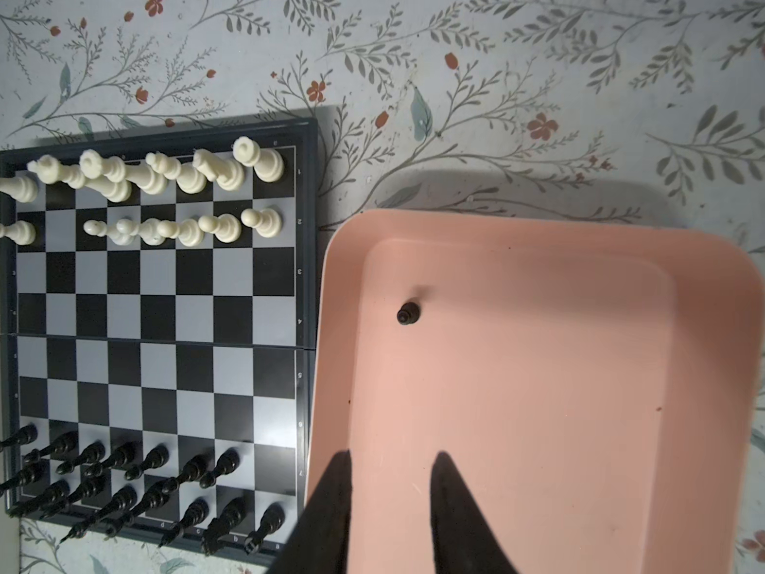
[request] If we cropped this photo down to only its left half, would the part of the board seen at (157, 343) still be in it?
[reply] Yes
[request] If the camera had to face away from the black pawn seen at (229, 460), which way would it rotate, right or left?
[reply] Right
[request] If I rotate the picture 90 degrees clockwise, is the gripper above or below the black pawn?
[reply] Below
